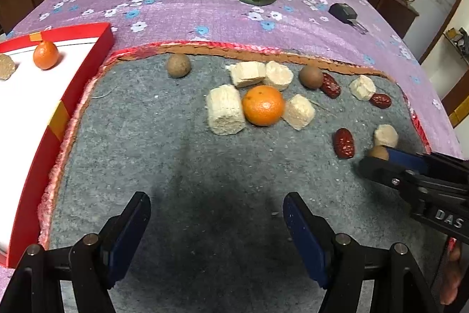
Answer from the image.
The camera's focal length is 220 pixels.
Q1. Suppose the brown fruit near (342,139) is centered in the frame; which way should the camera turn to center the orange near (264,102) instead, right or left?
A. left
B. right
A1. A

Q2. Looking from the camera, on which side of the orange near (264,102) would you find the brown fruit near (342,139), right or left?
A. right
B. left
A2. A

